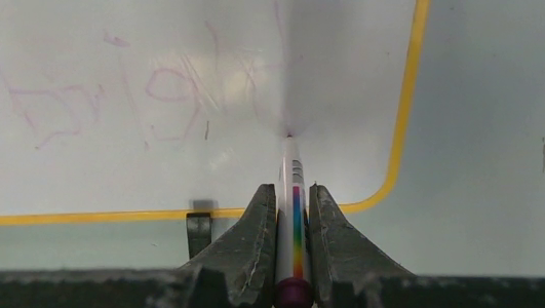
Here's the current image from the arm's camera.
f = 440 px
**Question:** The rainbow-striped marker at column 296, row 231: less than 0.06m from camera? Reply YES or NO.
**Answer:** NO

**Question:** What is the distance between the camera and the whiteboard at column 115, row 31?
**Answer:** Maybe 19.8cm.

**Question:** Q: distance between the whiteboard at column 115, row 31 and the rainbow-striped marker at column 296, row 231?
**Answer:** I'd say 13.5cm.

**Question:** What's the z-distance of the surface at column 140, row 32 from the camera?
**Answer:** I'd say 19.8cm.

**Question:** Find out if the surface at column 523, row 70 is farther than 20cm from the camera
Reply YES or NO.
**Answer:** YES

